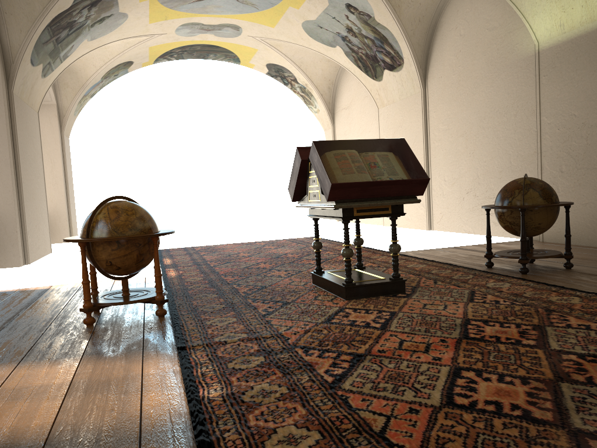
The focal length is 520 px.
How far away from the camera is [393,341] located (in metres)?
4.45

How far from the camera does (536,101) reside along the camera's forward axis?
11.0 m

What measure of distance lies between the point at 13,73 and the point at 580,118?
12.6 m

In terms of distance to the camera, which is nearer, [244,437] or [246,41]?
[244,437]

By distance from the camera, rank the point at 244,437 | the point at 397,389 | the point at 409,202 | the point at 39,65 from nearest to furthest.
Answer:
the point at 244,437, the point at 397,389, the point at 409,202, the point at 39,65

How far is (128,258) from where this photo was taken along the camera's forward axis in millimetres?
5902

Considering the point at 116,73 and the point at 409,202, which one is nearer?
the point at 409,202

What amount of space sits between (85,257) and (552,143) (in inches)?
368

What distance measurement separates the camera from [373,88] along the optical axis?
1804 centimetres

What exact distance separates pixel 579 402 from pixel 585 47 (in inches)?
351

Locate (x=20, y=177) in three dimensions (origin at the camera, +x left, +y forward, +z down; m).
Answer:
(6.77, 12.60, -1.40)

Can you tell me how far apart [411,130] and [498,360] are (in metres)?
13.3

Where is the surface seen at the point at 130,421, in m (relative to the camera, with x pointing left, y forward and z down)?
(1.03, 3.19, 1.15)

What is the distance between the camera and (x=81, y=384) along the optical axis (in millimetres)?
3919

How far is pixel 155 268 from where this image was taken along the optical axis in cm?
597

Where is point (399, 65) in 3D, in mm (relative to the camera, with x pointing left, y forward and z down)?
(-3104, 15860, -5174)

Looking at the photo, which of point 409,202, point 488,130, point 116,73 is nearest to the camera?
point 409,202

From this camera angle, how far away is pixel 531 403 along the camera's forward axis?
305 cm

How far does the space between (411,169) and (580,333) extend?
8.74 ft

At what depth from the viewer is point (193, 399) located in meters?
3.41

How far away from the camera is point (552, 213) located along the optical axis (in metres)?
7.46

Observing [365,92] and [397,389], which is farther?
[365,92]

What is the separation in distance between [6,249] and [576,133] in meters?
12.7
